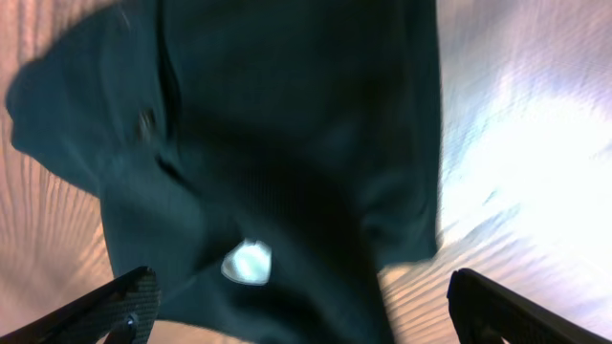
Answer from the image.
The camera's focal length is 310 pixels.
Input: Compute the depth of point (487,320) in camera coordinates. (Unit: inches) Digits only.
Output: 3.0
Input: which of point (577,255) and point (126,260) does the camera see from farther away
Output: point (126,260)
Input: Can you tell how far point (194,49) is from the camera? (Unit: inches) Digits only.
Output: 6.7
